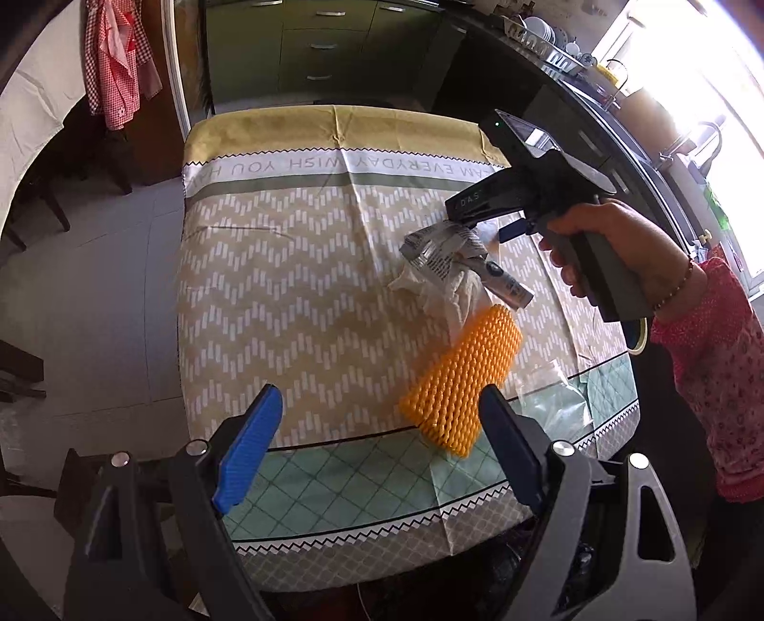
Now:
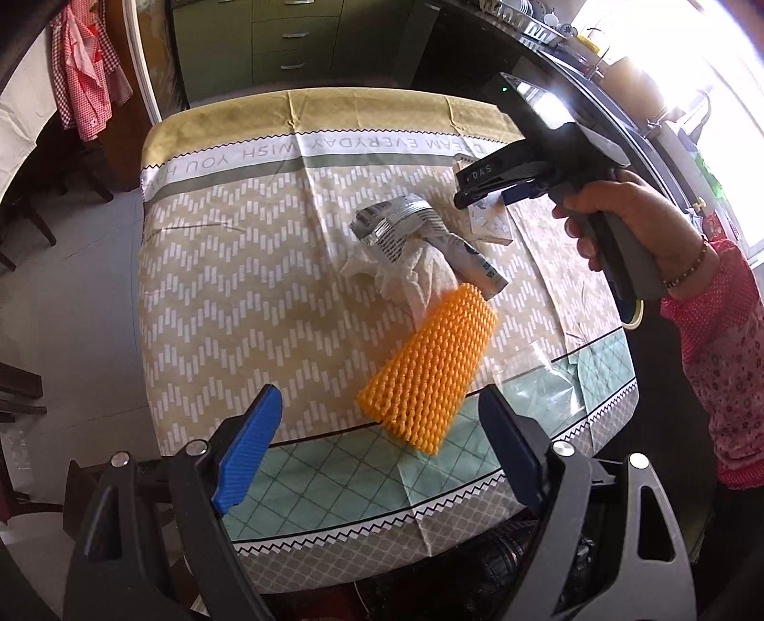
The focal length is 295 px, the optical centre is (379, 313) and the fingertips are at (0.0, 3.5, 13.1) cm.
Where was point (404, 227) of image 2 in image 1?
[447, 247]
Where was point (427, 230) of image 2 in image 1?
[467, 249]
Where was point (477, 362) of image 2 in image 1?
[505, 376]
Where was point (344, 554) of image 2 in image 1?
[373, 551]
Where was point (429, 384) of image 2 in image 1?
[466, 392]
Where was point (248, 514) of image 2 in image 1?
[283, 512]
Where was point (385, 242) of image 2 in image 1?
[434, 261]
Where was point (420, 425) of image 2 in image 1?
[456, 429]
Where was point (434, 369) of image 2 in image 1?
[470, 380]
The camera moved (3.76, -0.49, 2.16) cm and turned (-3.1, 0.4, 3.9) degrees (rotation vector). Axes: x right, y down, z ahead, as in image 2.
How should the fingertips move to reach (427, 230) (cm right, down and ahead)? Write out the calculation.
Same point in image 1: (467, 249)
Lens distortion: too large to triangulate
Depth ≈ 22.8 cm
Right of the camera ≈ 3.9 cm
Down from the camera ≈ -6.7 cm
Offset = (right, down, depth) − fingertips = (3.9, -6.7, 22.8) − (0.0, 3.5, 13.1) = (3.9, -10.2, 9.7) cm
Between the fingers? no
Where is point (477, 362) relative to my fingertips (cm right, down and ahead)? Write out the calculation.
Same point in image 1: (505, 376)
Lens distortion: too large to triangulate
Depth ≈ 24.1 cm
Right of the camera ≈ 8.5 cm
Down from the camera ≈ 4.3 cm
Offset = (right, down, depth) − fingertips = (8.5, 4.3, 24.1) − (0.0, 3.5, 13.1) = (8.5, 0.8, 11.0) cm
Between the fingers? no
